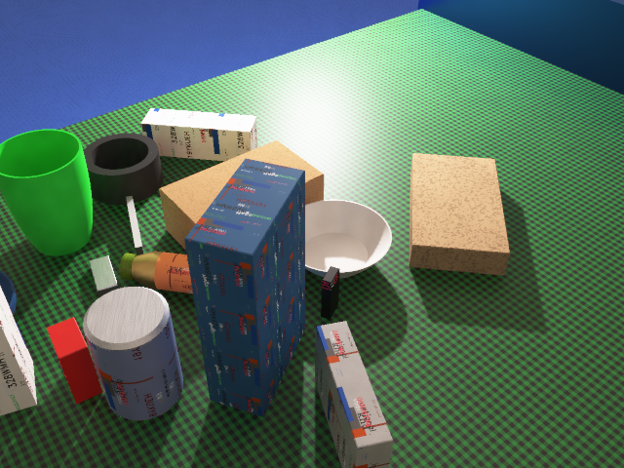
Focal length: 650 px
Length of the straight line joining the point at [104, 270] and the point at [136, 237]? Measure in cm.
5.5 cm.
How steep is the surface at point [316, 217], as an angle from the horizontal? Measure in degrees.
53 deg.
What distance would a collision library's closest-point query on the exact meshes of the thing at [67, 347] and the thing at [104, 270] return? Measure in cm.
9.2 cm.
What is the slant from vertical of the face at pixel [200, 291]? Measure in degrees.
0 deg.
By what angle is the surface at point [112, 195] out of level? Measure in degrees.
90 deg.
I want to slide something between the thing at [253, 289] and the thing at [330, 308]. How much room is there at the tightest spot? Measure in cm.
2.5 cm.
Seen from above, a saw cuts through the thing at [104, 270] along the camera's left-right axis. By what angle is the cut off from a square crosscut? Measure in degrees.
25 deg.
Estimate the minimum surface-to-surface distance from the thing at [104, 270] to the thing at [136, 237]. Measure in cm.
3.1 cm.
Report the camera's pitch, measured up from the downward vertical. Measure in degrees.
49 deg.
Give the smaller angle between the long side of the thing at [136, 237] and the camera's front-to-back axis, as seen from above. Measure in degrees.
19 deg.
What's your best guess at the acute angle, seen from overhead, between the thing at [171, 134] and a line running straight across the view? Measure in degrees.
8 deg.
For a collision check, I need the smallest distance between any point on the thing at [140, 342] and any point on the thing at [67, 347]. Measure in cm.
0.4 cm.
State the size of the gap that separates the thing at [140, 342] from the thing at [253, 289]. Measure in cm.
2.8 cm.
